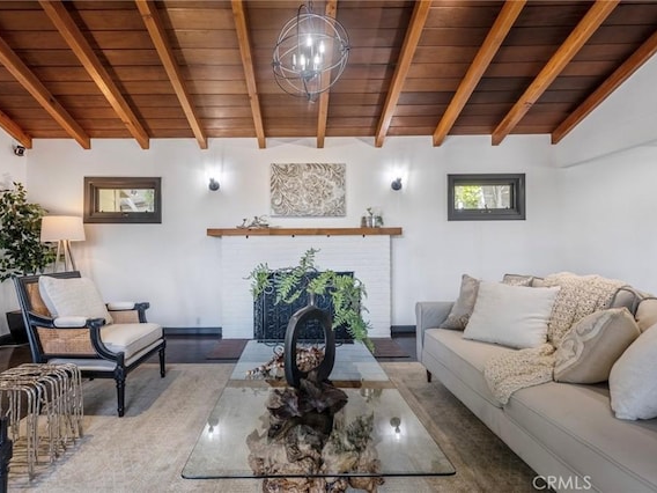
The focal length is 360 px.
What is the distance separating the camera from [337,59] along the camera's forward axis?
11.8ft

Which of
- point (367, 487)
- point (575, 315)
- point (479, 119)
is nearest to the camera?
point (367, 487)

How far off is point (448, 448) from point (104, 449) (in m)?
1.94

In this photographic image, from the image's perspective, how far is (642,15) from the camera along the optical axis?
129 inches

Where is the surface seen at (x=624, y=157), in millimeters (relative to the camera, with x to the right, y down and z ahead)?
(3639, -1090, 4493)

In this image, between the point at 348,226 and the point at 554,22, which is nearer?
the point at 554,22

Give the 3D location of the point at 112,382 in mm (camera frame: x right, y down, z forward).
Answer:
(-1829, 1152, 3048)

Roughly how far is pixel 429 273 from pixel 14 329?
5.06 m

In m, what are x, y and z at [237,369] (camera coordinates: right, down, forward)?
(-0.58, 0.79, 2.31)

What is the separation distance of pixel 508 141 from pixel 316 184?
264cm

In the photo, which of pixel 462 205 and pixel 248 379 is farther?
pixel 462 205

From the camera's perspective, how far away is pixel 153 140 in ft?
15.5

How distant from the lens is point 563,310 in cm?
220

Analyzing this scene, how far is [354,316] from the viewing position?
6.99 ft

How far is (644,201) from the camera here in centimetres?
437

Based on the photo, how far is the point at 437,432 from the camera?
2.21 meters

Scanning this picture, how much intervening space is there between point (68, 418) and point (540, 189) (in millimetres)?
5471

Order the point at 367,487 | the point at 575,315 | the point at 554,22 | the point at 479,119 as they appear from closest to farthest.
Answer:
1. the point at 367,487
2. the point at 575,315
3. the point at 554,22
4. the point at 479,119

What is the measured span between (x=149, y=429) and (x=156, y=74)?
336 cm

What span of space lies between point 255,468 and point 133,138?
184 inches

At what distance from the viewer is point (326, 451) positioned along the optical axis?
1419mm

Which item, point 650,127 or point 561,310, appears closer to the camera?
point 561,310

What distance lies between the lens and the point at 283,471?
4.28 ft
